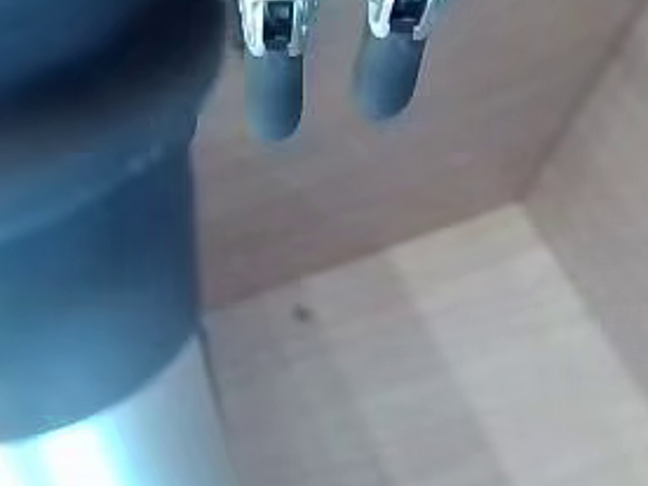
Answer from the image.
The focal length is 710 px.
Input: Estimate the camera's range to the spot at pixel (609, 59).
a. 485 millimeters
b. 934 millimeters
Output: a
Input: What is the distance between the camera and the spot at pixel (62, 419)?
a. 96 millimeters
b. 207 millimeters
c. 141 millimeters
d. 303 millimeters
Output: a
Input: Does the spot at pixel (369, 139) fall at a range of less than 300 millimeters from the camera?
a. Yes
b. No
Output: b
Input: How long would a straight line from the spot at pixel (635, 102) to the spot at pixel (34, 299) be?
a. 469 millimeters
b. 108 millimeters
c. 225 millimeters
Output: a
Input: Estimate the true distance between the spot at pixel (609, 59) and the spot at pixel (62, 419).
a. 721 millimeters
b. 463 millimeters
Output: b
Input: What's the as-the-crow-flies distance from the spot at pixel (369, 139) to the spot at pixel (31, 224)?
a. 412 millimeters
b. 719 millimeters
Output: a
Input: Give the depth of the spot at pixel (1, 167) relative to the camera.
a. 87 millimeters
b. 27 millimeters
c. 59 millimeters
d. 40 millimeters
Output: c
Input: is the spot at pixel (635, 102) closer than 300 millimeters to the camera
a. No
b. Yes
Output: a
